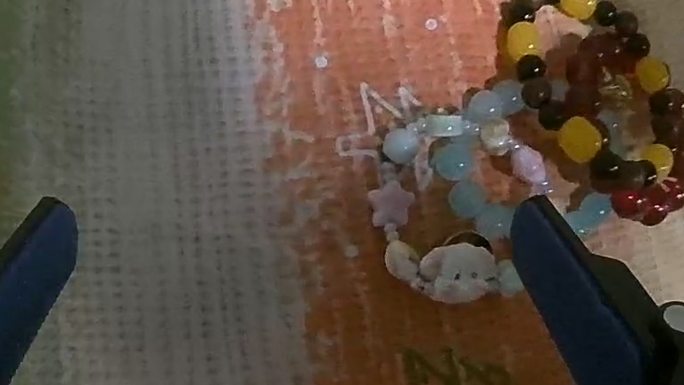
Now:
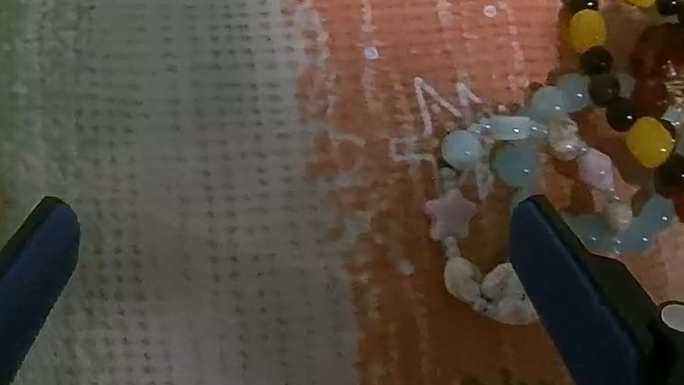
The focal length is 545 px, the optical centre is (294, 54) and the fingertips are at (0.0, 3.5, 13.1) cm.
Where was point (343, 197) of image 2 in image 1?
[294, 187]
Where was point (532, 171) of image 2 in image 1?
[468, 166]
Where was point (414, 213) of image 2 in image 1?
[358, 202]
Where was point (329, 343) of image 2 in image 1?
[280, 315]
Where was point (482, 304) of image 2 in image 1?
[419, 283]
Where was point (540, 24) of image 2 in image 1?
[479, 35]
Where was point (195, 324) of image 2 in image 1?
[164, 295]
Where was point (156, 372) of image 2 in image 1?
[128, 337]
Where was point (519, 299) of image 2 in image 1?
[453, 279]
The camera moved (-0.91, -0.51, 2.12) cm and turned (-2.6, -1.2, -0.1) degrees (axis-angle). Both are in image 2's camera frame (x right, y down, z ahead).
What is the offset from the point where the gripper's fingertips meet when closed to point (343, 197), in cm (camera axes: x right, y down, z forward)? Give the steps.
Match in image 1: (294, 187)
Lens distortion: small
Corrected for the turn = (294, 187) rotated by (2.6, 1.2, 0.1) degrees = (305, 161)
Parallax in x = 305 - 343 = -38 px
Pixels from centre = 305 - 294 = 11 px
Depth = (focal length * move right - pixels from centre * move ahead) / parallax = (545 * (-0.91) - 11 * 2.12) / (-38) = (-495.95 - 23.32) / (-38) = -519.27 / (-38) = 13.7 cm
Right of the camera = (x - centre x) * depth / focal length = (343 - 294) * 13.7 / 545 = 1.2 cm
Down from the camera = (y - centre y) * depth / focal length = (197 - 54) * 13.7 / 545 = 3.6 cm
Offset = (right, down, depth) - fingertips = (1.2, 3.6, 13.7) - (0.0, 3.5, 13.1) = (1.2, 0.1, 0.6) cm
Between the fingers? maybe
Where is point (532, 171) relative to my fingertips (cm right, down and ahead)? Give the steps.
Match in image 1: (468, 166)
Lens distortion: too large to triangulate
Depth by eye ~ 13.9 cm
Right of the camera ~ 6.6 cm
Down from the camera ~ 3.2 cm
Offset = (right, down, depth) - fingertips = (6.6, 3.2, 13.9) - (0.0, 3.5, 13.1) = (6.6, -0.3, 0.8) cm
Between the fingers? no
